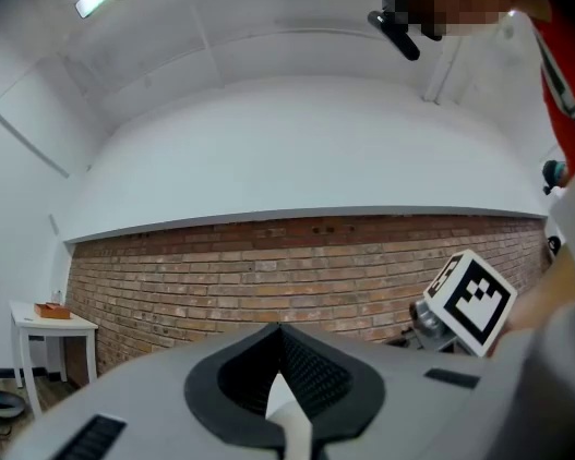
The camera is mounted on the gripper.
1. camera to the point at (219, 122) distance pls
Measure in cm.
111.6 centimeters
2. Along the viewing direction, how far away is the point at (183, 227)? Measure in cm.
91.9 centimeters
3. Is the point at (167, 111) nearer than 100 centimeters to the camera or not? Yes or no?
no
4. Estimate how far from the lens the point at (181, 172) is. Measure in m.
0.921 meters
